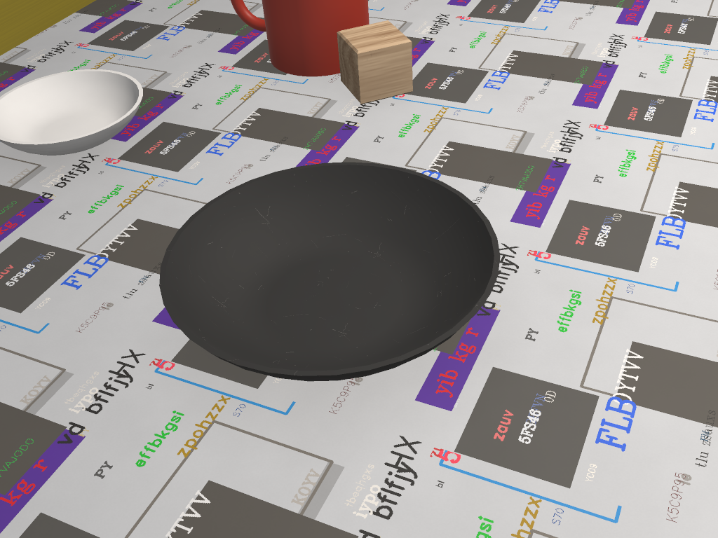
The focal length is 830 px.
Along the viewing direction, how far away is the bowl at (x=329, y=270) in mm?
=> 466
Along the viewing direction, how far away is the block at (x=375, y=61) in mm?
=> 605
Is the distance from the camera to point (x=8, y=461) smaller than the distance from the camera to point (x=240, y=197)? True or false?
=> true
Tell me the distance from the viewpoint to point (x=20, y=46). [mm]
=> 749
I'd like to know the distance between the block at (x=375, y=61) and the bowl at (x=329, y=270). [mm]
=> 209
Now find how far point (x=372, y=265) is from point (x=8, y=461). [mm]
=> 211
